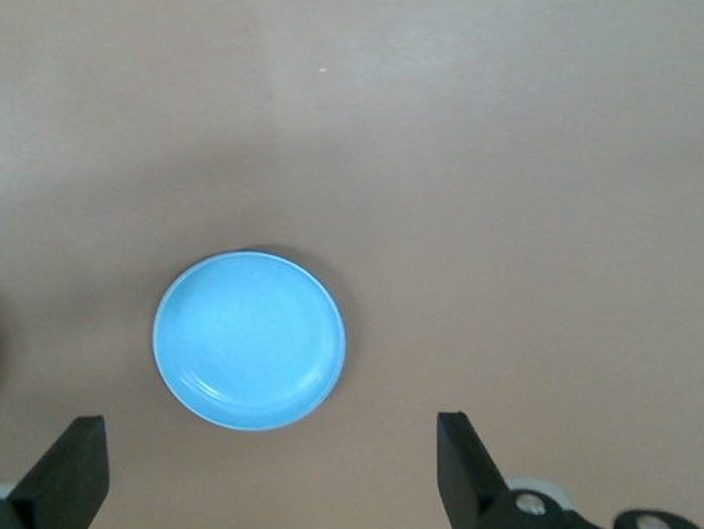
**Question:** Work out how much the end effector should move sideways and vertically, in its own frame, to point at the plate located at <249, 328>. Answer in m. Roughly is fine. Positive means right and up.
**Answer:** -0.05, -0.11

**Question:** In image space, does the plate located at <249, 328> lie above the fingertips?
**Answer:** yes

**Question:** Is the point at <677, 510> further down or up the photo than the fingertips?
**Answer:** down

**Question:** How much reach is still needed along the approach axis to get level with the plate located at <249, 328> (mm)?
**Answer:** 429

